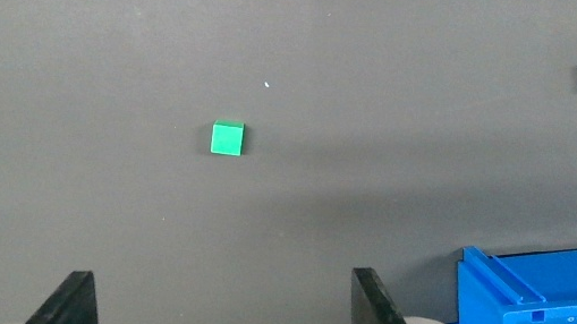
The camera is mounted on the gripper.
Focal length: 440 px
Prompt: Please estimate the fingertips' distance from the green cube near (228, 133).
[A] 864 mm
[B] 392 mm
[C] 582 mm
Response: B

